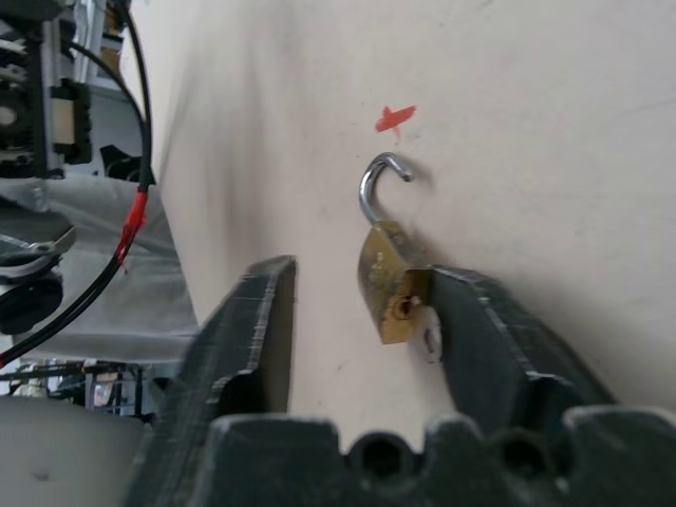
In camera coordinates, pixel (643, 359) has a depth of 72 millimetres.
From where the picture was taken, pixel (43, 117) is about 168 millimetres away.
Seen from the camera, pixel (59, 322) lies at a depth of 277 millimetres.
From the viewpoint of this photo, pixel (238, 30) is 224 millimetres away.
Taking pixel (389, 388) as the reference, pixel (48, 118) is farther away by 52 millimetres.
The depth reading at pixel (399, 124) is 123 millimetres.
